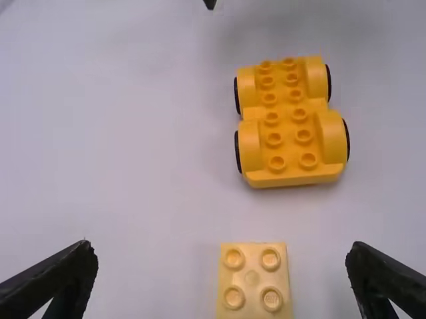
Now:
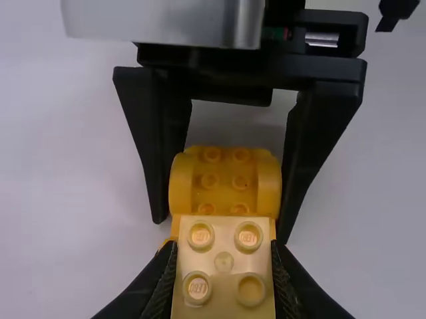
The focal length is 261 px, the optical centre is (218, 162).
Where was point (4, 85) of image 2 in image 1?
[96, 48]
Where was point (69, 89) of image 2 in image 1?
[140, 46]
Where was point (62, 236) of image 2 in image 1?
[135, 133]
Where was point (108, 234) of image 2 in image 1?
[166, 130]
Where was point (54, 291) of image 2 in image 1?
[130, 163]
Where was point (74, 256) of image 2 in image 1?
[143, 143]
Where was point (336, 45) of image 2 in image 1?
out of view
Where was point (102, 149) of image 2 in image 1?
[163, 80]
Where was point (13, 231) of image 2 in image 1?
[104, 131]
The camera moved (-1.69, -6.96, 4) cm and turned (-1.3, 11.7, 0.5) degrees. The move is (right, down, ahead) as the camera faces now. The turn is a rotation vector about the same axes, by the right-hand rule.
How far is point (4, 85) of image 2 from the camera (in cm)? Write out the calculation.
In image 1: (96, 48)
Lens distortion: small
Without the rotation = (96, 48) rotated by (1.3, -11.7, -0.5) degrees = (20, 27)
Shift in y = 27 - 85 = -58 px
Pixels from centre = 27 - 162 = -135 px
Depth = (focal length · move down - pixels from centre · move ahead) / shift = (261 · (-6.96) - (-135) · 4) / (-58) = (-1816.56 - (-540)) / (-58) = -1276.56 / (-58) = 22.0 cm
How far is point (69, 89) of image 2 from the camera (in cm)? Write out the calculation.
In image 1: (140, 46)
Lens distortion: small
Without the rotation = (140, 46) rotated by (1.3, -11.7, -0.5) degrees = (75, 29)
Shift in y = 29 - 89 = -60 px
Pixels from centre = 29 - 162 = -133 px
Depth = (focal length · move down - pixels from centre · move ahead) / shift = (261 · (-6.96) - (-133) · 4) / (-60) = (-1816.56 - (-532)) / (-60) = -1284.56 / (-60) = 21.4 cm
